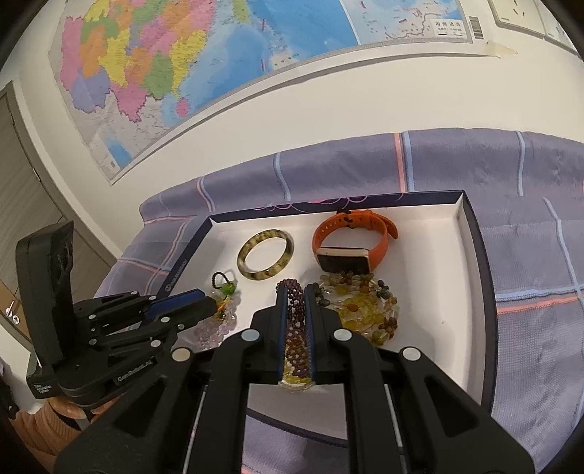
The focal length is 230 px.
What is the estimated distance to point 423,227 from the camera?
17.6 centimetres

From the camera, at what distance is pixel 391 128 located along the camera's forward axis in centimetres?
23.2

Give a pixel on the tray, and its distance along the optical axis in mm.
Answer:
(464, 292), 125 mm

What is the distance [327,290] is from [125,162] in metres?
0.60

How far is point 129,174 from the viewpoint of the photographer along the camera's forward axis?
48.3cm

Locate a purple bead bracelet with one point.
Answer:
(294, 321)

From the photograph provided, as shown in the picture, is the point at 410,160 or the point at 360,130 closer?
the point at 410,160

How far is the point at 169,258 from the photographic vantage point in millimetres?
313

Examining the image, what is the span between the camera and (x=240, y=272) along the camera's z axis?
22.2cm

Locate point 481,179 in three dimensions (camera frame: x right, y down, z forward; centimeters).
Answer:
(22.8, -6.8, 19.6)

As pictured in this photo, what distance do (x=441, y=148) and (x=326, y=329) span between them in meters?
0.24

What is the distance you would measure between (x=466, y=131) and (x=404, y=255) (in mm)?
179

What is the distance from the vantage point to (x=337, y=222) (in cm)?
21.2

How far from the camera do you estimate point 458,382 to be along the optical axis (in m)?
0.09

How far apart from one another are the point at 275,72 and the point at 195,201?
291mm

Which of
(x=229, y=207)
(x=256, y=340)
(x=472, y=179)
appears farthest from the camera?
(x=229, y=207)

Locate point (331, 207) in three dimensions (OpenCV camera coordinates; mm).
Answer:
(36, -27, 213)

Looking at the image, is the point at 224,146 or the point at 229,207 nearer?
the point at 224,146

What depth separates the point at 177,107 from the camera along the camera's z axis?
0.29 m
